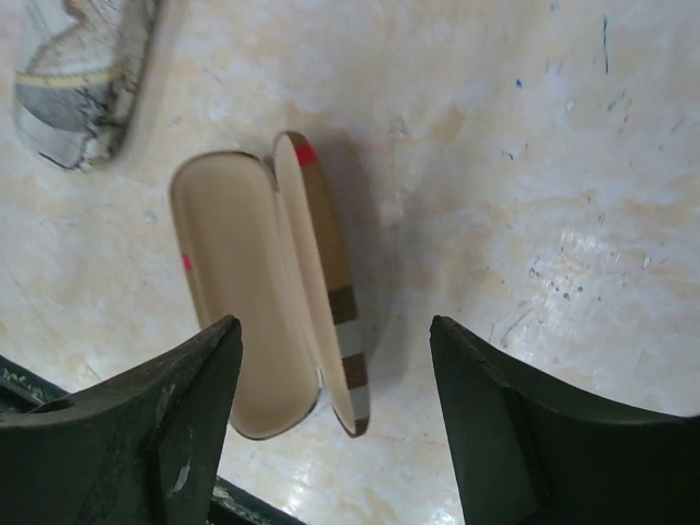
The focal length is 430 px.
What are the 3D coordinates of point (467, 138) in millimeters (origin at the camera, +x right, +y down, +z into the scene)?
(60, -65, 218)

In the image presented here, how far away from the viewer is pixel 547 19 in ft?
0.650

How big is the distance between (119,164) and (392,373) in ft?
0.727

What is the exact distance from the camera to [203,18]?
245 mm

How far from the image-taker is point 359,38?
0.223m

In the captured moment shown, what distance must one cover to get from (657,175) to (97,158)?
30.4 centimetres

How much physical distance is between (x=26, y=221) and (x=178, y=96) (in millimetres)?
162

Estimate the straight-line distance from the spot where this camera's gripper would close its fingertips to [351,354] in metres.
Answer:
0.057

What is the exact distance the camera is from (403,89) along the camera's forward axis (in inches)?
8.75

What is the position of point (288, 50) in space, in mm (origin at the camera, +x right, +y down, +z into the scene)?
(-34, -119, 235)

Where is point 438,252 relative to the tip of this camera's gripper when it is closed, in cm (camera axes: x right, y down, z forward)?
(5.2, -2.8, 8.5)

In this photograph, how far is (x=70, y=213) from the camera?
301 millimetres

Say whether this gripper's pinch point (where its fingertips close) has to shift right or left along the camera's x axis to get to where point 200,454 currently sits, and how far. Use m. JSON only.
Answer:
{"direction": "left", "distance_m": 0.033}

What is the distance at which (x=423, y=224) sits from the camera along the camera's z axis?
23.3cm

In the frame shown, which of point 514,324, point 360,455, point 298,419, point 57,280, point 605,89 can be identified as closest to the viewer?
point 605,89

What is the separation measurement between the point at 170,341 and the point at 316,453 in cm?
12.7

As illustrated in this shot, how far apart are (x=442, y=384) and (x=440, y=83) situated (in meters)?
0.155

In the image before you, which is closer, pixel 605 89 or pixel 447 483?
pixel 605 89

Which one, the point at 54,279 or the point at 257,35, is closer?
the point at 257,35

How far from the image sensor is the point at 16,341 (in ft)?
1.123

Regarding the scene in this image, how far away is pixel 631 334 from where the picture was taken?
0.703 ft

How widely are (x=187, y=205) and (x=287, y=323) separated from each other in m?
0.095

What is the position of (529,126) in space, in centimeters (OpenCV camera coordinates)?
(8.8, -6.9, 20.9)

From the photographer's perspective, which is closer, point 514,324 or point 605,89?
point 605,89

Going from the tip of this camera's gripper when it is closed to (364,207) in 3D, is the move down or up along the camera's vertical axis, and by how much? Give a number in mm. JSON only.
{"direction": "up", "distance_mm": 53}

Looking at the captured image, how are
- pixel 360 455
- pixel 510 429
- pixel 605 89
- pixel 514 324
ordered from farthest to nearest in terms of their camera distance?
pixel 360 455 → pixel 514 324 → pixel 605 89 → pixel 510 429

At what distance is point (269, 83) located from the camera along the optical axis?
0.242 m
